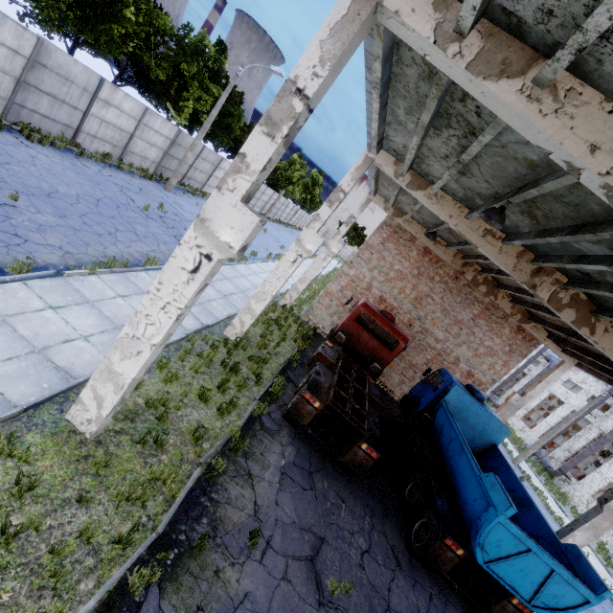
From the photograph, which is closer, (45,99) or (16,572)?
(16,572)

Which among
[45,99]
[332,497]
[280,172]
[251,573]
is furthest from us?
[280,172]

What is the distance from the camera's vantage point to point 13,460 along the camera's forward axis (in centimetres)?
446

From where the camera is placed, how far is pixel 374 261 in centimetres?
1720

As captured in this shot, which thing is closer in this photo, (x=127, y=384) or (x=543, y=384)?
(x=127, y=384)

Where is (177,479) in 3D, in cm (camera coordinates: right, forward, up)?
(-235, 559, -316)

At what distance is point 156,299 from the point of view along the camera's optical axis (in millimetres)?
4629

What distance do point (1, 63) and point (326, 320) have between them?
56.9ft

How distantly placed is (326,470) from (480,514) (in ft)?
13.0

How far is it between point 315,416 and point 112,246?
29.7 ft

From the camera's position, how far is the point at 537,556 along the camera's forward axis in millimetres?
6914

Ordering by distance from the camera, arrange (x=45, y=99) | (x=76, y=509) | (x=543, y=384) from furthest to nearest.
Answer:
(x=543, y=384) → (x=45, y=99) → (x=76, y=509)

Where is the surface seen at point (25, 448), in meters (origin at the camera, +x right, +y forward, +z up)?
(-4.27, 4.66, -2.16)

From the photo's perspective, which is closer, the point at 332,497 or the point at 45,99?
the point at 332,497

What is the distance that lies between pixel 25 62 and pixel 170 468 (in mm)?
16272

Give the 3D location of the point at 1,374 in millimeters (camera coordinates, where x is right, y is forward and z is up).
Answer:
(-5222, 5246, -1156)

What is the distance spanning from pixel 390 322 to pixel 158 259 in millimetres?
10113

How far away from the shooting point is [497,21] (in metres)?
3.25

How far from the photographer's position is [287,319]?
1619 centimetres

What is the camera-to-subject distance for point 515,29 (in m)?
3.19

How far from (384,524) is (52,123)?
69.1 ft

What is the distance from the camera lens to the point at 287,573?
19.1ft

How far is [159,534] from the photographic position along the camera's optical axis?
4809mm
